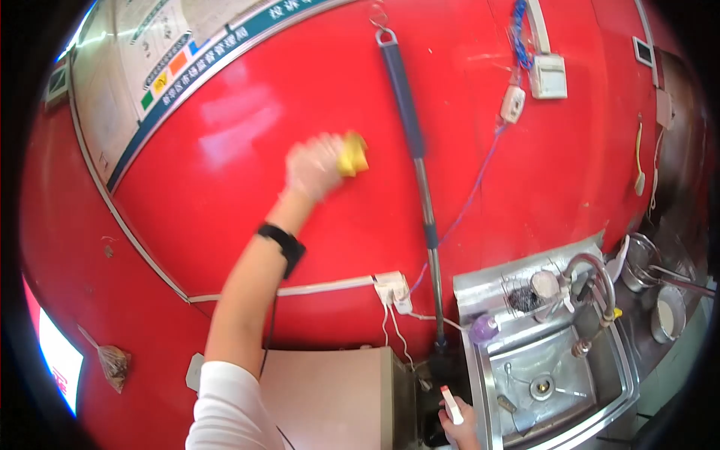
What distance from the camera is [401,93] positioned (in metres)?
0.31

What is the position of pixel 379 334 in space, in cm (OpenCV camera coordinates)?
(2.9, 38.4, 72.4)

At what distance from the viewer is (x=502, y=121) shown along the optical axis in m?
0.35

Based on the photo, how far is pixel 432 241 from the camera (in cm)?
48.0

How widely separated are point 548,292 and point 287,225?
573 mm

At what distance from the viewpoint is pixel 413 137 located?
352 millimetres

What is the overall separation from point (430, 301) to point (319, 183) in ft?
1.76

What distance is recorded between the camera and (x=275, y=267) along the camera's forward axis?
0.29m

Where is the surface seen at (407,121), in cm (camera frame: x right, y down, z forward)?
(5.8, -15.9, 33.5)

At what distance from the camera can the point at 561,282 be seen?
1.407ft

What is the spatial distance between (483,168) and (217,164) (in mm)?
1072

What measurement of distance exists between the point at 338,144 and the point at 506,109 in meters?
0.30

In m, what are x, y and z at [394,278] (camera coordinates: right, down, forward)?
(0.062, 0.150, 0.599)

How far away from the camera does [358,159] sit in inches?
14.06

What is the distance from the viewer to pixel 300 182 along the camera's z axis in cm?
34.5

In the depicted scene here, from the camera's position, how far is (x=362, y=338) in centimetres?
73.8

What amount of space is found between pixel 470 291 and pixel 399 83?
614 millimetres
